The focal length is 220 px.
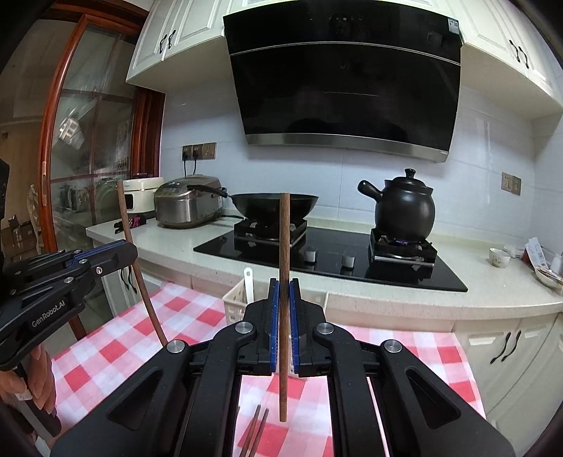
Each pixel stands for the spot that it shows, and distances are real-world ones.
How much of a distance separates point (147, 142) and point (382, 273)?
1.526m

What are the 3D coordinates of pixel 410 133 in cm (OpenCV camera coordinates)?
(49.7, -38.9, 67.9)

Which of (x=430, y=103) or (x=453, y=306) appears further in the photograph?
(x=430, y=103)

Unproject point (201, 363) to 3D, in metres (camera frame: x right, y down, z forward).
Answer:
(-0.029, 0.047, 0.064)

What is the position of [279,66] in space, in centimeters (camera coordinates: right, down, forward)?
(-1.3, -63.2, 64.8)

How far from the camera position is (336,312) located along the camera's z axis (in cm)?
45.4

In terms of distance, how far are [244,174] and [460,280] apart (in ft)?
3.397

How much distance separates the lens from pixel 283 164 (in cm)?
100.8

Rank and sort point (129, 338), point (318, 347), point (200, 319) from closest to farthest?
point (318, 347), point (129, 338), point (200, 319)

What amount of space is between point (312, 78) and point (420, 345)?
0.896 metres

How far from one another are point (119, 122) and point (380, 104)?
1.485 meters

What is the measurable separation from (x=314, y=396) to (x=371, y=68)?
931mm

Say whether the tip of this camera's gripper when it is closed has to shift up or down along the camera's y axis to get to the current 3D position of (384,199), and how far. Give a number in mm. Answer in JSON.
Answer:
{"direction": "up", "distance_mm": 138}

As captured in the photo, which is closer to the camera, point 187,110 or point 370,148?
point 370,148

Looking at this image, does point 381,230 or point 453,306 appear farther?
point 381,230

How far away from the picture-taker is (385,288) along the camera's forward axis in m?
0.451

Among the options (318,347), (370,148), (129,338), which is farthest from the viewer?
(370,148)

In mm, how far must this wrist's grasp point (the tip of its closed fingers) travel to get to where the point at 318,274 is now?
401

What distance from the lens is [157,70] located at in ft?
2.491

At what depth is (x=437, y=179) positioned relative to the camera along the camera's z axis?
795 millimetres

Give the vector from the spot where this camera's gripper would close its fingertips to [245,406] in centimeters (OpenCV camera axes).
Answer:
(-5.9, 23.0, 12.0)

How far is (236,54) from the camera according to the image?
0.637 m

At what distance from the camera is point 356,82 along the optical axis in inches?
24.29

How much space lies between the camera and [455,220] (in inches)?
31.64

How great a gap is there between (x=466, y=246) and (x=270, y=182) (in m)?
1.038

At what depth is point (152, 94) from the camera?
1.074 meters

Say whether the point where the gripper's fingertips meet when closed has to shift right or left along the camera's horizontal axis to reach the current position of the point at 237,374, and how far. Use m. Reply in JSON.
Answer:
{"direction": "left", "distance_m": 0.017}
